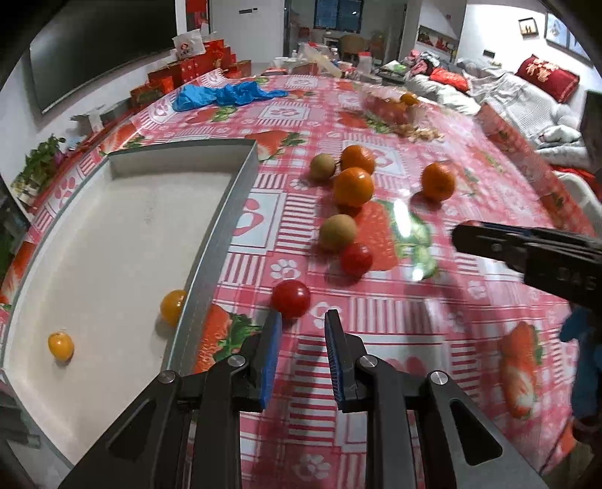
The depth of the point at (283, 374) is 118 millimetres.
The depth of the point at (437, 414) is 49 millimetres.
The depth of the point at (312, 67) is 594 millimetres.
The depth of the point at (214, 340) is 127 millimetres.
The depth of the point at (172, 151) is 201 millimetres.
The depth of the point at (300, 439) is 96 millimetres.
